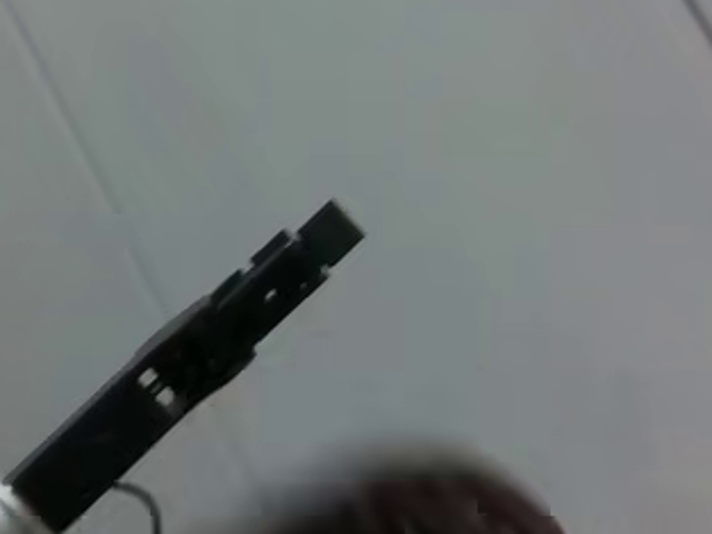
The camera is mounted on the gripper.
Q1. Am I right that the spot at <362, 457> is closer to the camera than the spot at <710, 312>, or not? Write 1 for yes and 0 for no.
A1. 0

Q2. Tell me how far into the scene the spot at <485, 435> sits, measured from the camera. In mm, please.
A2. About 663 millimetres.

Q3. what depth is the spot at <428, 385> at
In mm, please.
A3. I'd estimate 677 millimetres.

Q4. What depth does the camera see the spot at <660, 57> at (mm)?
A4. The depth is 581 millimetres.

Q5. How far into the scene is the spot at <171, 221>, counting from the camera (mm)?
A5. Somewhere near 765 millimetres.

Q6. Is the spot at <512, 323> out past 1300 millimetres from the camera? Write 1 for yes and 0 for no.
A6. 0

